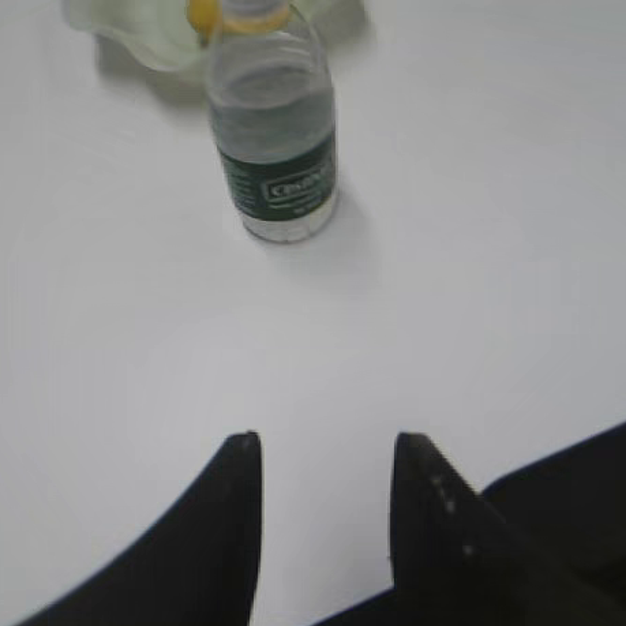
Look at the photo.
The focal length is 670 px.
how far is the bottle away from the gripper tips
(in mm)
~215 mm.
